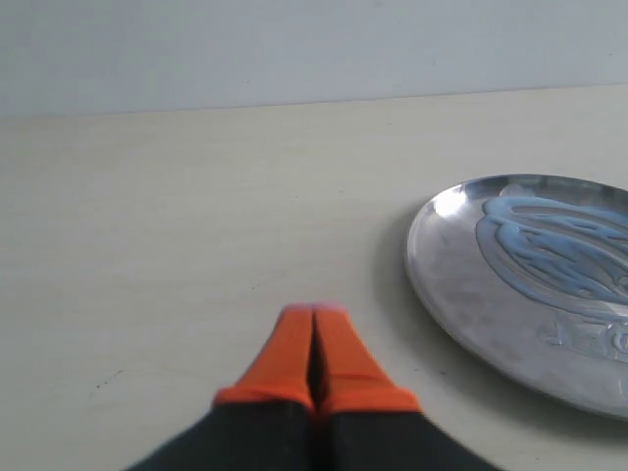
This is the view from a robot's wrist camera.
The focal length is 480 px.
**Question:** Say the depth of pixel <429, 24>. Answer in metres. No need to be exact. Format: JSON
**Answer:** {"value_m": 0.60}

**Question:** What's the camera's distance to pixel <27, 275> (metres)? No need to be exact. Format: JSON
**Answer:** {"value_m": 0.38}

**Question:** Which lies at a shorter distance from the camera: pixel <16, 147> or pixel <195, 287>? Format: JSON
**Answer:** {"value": "pixel <195, 287>"}

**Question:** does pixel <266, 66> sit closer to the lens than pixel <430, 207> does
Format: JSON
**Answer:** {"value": false}

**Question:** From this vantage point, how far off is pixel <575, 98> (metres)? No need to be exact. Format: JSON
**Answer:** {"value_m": 0.63}

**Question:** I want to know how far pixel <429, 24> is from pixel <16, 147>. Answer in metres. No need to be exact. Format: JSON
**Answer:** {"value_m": 0.50}

